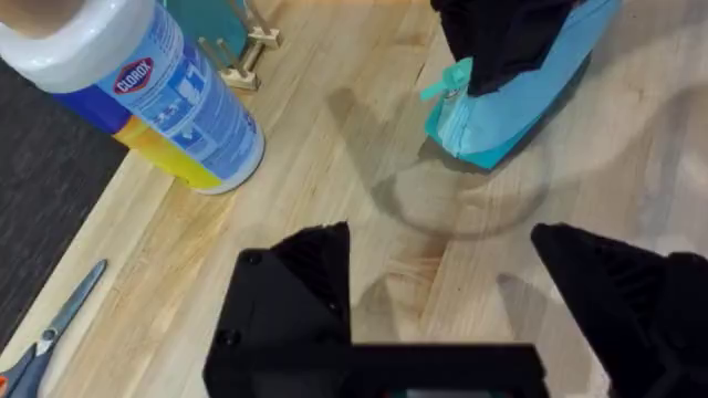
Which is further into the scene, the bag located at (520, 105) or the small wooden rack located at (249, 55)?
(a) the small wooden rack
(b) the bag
(a)
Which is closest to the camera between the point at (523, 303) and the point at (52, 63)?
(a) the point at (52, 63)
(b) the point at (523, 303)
(a)
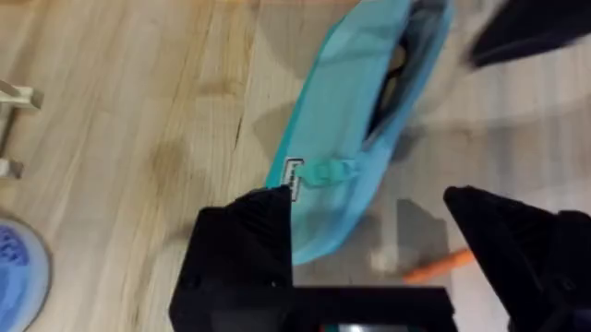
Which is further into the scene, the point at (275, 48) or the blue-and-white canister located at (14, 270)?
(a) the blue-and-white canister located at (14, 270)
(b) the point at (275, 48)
(b)
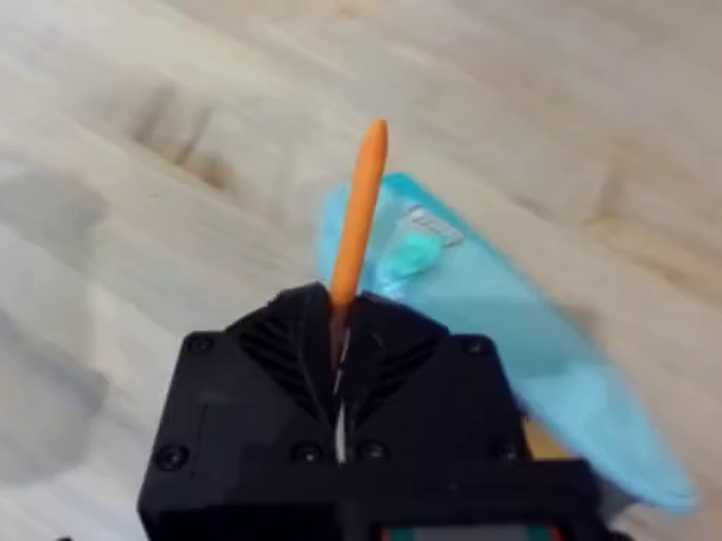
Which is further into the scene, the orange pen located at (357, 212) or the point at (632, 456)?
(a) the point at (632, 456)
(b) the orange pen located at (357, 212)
(a)
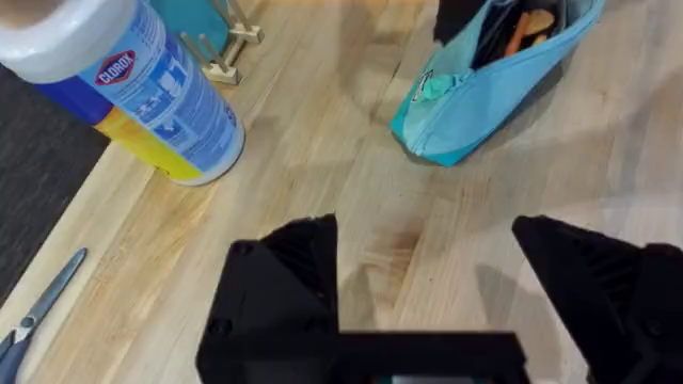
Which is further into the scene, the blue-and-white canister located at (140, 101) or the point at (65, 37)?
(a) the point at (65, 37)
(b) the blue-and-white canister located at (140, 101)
(b)
